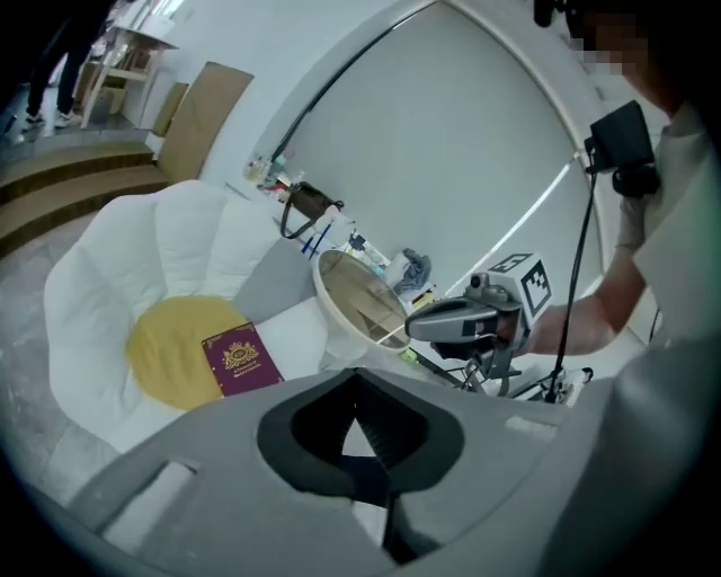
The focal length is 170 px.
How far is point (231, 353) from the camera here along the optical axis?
1.261 ft

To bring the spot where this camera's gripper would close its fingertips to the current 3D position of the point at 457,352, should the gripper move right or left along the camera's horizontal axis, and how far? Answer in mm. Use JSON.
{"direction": "right", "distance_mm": 117}

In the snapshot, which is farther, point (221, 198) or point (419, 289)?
point (419, 289)

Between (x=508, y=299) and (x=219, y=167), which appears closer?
(x=508, y=299)

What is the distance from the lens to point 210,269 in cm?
49.2

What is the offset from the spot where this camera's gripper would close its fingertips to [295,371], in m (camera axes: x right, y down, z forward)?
(-0.216, 0.218, 0.384)

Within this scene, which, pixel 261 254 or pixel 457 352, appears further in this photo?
pixel 261 254

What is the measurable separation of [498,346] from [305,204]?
1286mm

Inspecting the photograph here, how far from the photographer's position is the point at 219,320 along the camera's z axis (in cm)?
46.9

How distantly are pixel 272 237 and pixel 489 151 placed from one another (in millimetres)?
1520

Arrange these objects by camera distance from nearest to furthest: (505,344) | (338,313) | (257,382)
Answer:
(505,344), (257,382), (338,313)

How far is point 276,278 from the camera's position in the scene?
23.90 inches

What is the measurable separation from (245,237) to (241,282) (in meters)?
0.170

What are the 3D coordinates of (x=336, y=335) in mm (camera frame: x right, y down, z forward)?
(-93, 185, 633)

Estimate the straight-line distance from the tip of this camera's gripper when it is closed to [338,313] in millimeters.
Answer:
456

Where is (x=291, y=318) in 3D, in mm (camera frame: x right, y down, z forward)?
(-254, 115, 592)

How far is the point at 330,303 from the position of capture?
564 mm

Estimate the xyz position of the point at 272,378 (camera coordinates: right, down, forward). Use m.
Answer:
(-0.247, 0.255, 0.411)

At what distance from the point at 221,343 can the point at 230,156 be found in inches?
49.92

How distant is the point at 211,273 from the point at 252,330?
11.12 inches

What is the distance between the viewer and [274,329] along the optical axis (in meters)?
0.544

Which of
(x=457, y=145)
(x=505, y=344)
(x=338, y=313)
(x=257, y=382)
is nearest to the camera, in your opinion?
(x=505, y=344)

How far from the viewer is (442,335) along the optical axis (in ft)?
0.579

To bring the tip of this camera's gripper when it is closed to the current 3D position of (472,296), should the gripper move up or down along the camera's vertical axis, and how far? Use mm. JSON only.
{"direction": "up", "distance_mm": 39}

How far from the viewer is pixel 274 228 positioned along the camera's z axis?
62.8 cm

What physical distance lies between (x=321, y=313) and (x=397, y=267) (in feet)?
2.450

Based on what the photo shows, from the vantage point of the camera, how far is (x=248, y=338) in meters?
0.437
